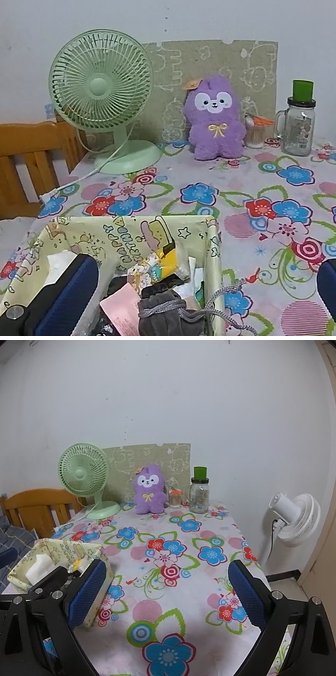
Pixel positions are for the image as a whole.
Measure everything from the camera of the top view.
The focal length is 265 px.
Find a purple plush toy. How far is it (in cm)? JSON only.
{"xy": [214, 117], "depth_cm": 61.5}
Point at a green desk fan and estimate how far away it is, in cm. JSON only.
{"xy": [102, 96], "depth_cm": 46.2}
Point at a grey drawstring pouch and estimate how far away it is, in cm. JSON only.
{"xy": [169, 319], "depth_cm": 19.9}
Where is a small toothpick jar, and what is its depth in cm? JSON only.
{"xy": [257, 132], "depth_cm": 67.5}
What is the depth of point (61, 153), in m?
0.74
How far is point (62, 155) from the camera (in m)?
0.74
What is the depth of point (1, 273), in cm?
30.8
